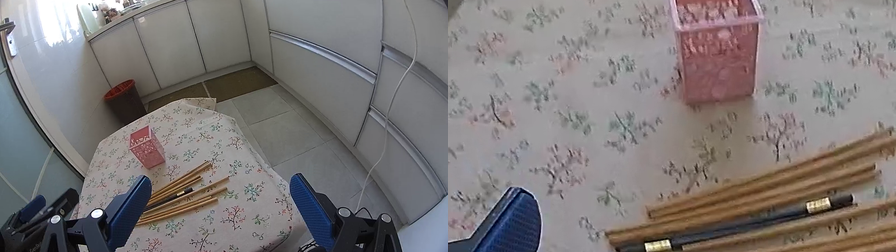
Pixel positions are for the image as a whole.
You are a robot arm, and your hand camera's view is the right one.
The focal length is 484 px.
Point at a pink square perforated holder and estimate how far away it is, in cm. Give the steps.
Location: (717, 39)
Edge pixels: (677, 44), (759, 32)
Apparent size = sqrt((759 - 677)^2 + (44 - 32)^2) = 83 px
Physical size ≈ 7.2 cm
Depth = focal length * physical size / apparent size = 484 * 7.2 / 83 = 42.0 cm
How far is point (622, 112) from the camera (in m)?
0.460
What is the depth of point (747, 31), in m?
0.416
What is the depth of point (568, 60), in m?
0.509
